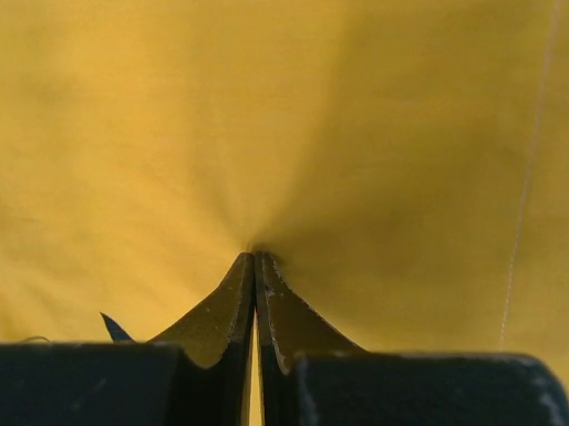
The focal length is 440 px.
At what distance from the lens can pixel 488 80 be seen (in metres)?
0.094

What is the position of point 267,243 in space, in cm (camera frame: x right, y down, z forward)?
(-0.6, 1.0, 14.1)

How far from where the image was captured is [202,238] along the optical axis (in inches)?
6.03

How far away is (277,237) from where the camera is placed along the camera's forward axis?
0.453ft

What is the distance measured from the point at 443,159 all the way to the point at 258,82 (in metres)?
0.051

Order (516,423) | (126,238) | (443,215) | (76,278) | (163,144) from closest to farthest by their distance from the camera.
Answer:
(516,423) < (443,215) < (163,144) < (126,238) < (76,278)

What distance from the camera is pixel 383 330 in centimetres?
14.1

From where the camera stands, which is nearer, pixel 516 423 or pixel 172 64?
pixel 516 423

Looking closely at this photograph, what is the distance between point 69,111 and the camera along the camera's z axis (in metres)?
0.146

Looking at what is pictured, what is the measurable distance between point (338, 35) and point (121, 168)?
91mm

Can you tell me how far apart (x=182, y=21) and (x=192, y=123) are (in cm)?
2.9

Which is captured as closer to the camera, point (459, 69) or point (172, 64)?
point (459, 69)

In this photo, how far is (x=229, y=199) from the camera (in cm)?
13.8

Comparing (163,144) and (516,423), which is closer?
(516,423)

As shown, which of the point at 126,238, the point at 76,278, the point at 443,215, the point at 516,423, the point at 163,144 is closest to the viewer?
the point at 516,423

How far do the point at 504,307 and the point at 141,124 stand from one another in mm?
121

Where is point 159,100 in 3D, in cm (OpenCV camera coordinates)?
(-3.8, -3.5, 13.0)

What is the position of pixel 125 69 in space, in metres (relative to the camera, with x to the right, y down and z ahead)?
(-0.049, -0.044, 0.129)

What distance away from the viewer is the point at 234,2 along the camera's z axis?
0.346 ft

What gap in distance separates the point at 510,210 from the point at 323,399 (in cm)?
9.2

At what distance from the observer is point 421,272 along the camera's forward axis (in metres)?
0.125

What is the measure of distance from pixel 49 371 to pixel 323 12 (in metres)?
0.093

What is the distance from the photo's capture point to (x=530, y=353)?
124mm
